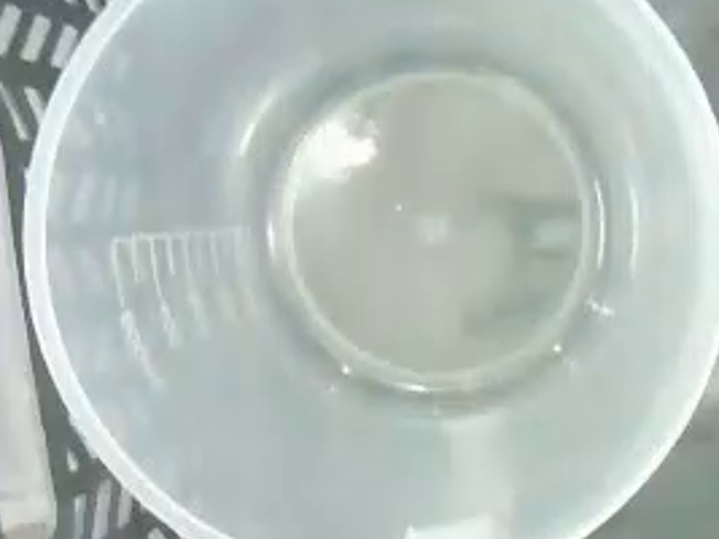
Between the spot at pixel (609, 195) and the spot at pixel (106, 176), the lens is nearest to the spot at pixel (106, 176).
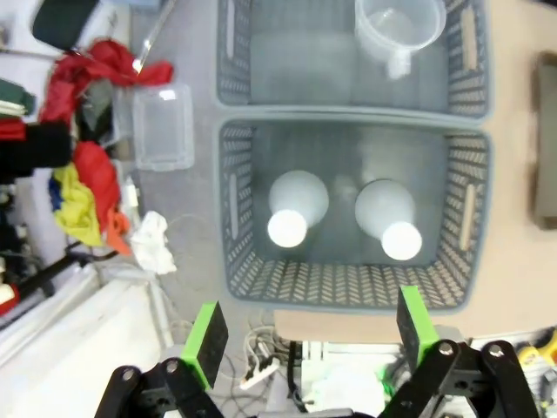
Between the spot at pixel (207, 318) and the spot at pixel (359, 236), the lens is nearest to the spot at pixel (207, 318).
